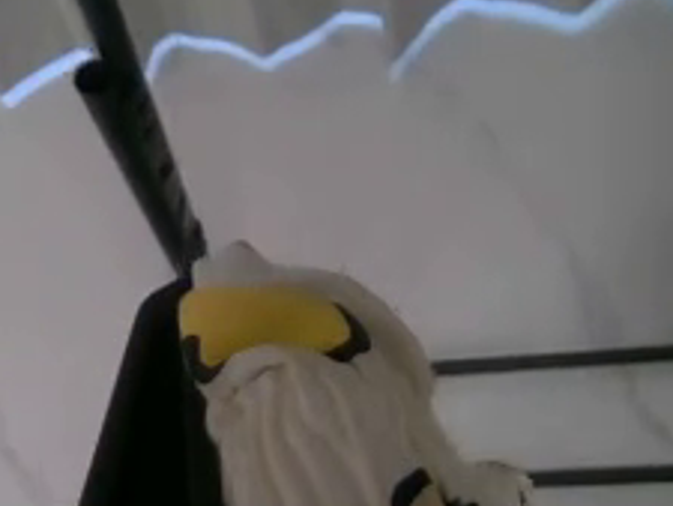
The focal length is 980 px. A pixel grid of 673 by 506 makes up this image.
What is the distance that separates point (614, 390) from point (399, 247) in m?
0.306

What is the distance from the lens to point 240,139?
4.543ft

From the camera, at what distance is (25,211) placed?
1.359 meters

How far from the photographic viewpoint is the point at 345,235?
131.0 cm

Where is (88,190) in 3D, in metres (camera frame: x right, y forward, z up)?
(-0.354, 1.365, 0.091)

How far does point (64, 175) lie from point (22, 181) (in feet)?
0.211

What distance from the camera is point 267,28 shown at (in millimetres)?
1404

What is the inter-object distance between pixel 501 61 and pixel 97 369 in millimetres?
680

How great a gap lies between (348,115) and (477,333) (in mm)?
356

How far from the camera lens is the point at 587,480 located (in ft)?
3.797

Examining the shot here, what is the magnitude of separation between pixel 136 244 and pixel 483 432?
0.511 m

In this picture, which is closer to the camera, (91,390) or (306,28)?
(91,390)

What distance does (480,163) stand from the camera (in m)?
1.339

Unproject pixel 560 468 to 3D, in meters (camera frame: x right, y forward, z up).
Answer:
(0.248, 1.165, -0.247)

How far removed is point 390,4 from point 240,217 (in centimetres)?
33.8

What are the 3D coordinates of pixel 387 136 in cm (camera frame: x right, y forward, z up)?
(6.1, 136.7, 15.5)

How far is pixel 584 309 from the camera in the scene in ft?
4.091

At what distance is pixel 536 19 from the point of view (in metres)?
1.414

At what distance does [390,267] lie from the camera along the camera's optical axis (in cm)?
128.6
